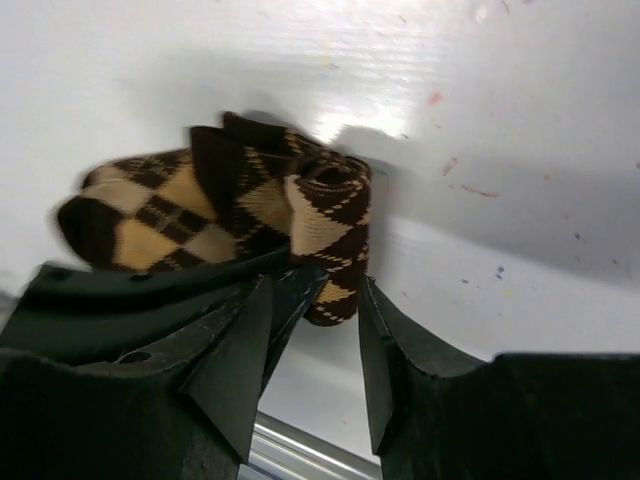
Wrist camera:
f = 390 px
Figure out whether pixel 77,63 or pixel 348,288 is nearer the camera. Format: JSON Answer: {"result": "pixel 348,288"}
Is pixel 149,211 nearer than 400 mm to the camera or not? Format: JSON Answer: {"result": true}
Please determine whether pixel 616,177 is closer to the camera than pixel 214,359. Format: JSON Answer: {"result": false}
